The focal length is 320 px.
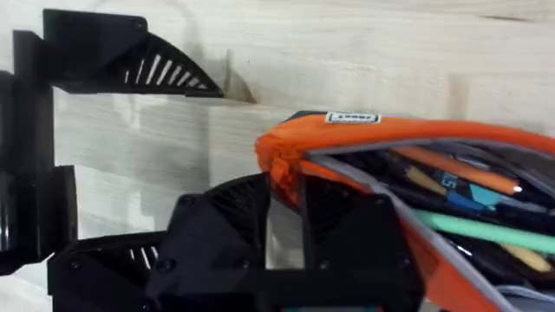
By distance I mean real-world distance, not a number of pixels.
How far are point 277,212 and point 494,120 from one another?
0.605 feet

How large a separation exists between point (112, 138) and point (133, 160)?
1.32 inches

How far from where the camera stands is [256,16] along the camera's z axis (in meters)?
0.28

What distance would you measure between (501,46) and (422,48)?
0.179 ft

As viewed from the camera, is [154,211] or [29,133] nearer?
[29,133]

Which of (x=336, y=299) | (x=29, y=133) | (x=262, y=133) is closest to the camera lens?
(x=336, y=299)

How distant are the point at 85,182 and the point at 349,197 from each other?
28.8cm

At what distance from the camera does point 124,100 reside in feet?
1.04

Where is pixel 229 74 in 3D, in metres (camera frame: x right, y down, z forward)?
(-0.048, -0.071, 0.290)

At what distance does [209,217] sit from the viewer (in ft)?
0.47

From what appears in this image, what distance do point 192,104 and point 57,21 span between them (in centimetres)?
13.3

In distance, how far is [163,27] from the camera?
30.7cm

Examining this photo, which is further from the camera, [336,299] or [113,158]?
[113,158]

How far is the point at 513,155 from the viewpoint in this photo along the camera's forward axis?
0.20 meters

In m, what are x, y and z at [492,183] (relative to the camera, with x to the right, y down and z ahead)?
(0.138, 0.021, 0.206)

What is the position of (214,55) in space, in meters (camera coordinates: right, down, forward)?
(-0.062, -0.088, 0.293)

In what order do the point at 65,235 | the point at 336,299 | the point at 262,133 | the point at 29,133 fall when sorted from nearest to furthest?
the point at 336,299, the point at 29,133, the point at 65,235, the point at 262,133

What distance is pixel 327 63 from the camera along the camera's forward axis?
0.879 ft

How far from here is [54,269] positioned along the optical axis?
6.87 inches

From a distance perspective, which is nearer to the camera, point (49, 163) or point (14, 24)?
point (49, 163)

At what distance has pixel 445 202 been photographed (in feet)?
0.69

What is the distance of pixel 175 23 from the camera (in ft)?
1.00

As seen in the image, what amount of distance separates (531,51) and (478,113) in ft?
0.18
